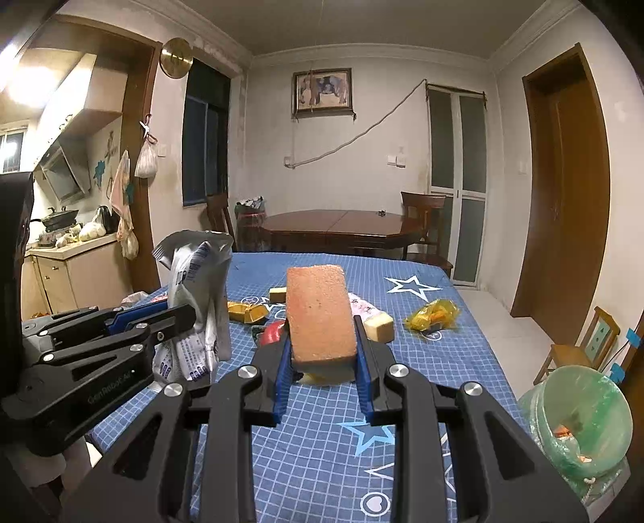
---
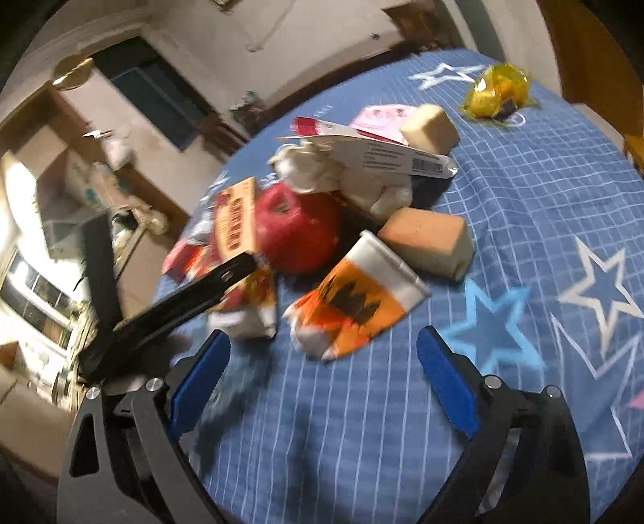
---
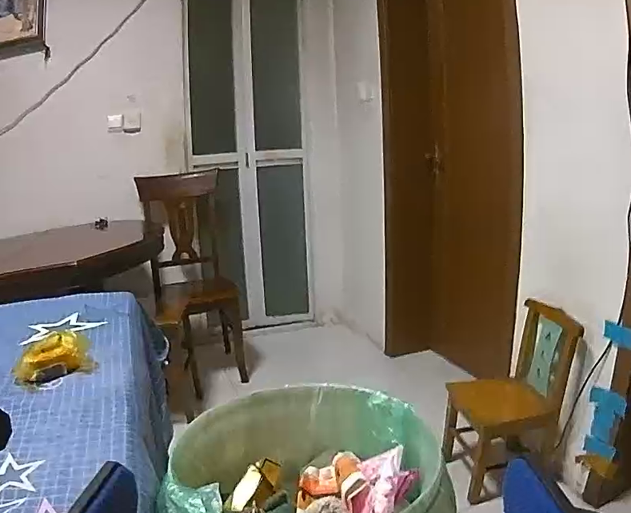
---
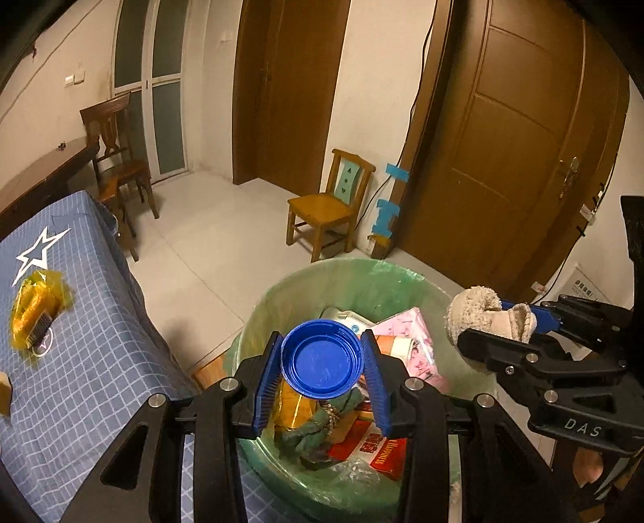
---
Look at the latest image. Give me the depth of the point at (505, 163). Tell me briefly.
It's roughly 0.79 m from the lens.
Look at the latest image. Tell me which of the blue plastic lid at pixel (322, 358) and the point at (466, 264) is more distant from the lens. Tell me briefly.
Looks like the point at (466, 264).
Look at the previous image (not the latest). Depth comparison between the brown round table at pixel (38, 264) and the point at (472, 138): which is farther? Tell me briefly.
The point at (472, 138) is farther.
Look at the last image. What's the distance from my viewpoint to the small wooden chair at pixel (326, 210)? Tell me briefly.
1.13 m.
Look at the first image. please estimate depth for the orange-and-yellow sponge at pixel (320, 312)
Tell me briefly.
The camera is 0.10 m from the orange-and-yellow sponge at pixel (320, 312).
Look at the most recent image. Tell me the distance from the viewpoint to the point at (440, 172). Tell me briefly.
It's roughly 1.02 m from the lens.
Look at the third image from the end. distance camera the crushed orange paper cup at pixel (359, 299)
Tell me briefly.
Depth: 0.16 m.
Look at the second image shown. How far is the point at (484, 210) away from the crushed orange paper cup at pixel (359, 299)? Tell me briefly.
Approximately 0.11 m.
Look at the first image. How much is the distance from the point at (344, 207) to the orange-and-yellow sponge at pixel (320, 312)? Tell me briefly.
2.26 m
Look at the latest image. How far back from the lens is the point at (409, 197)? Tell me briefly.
I'd estimate 1.12 m.
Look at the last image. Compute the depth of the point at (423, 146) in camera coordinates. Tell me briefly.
Roughly 0.91 m.
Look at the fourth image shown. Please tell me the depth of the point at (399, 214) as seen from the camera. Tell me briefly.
1.09 m from the camera.
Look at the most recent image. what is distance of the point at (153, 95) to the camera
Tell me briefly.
It's roughly 1.23 m from the lens.
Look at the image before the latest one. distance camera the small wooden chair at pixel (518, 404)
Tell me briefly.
The depth is 1.23 m.
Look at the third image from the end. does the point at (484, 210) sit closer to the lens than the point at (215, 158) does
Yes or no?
Yes.
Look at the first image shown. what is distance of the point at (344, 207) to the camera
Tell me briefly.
Around 2.28 m.
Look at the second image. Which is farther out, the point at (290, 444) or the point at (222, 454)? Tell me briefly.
The point at (222, 454) is further.
